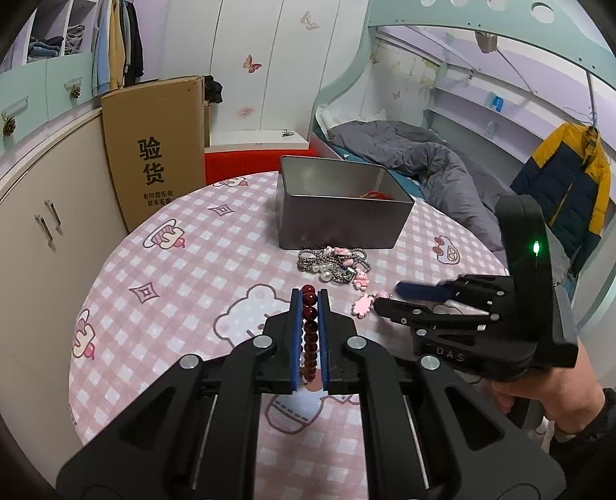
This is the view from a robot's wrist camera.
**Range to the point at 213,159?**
It's about 126.1 cm away.

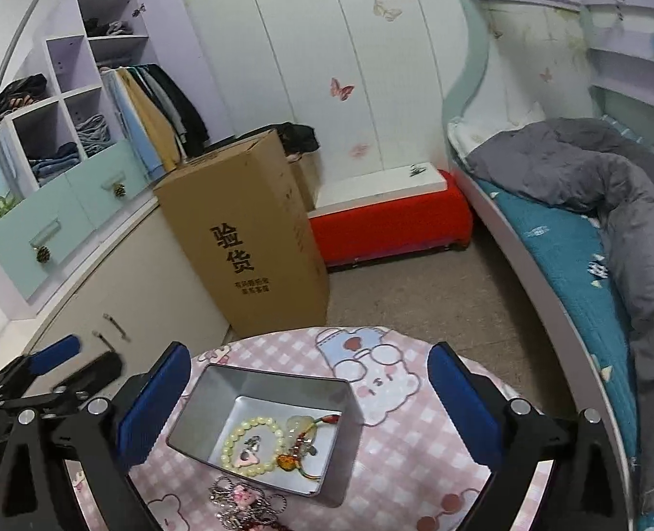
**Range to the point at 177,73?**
It's about 118.2 cm away.

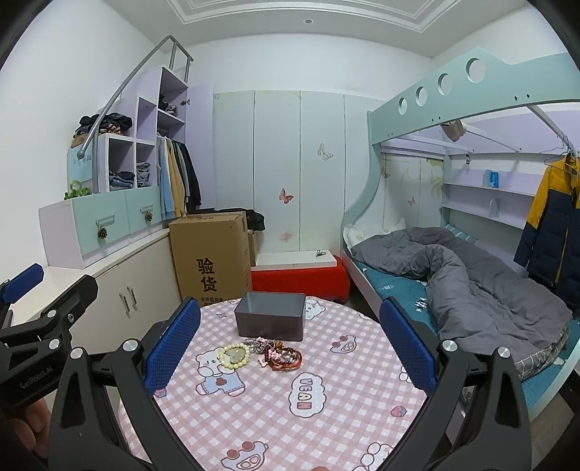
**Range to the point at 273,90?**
It's about 168.5 cm away.

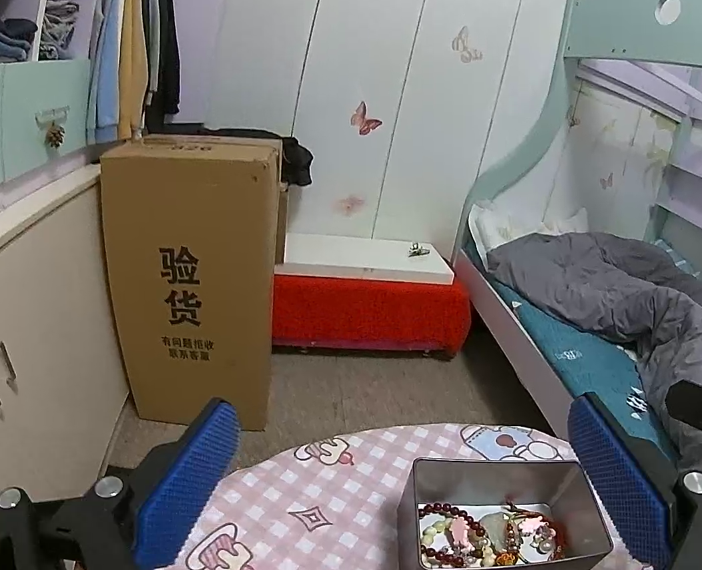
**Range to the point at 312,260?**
It's about 149.6 cm away.

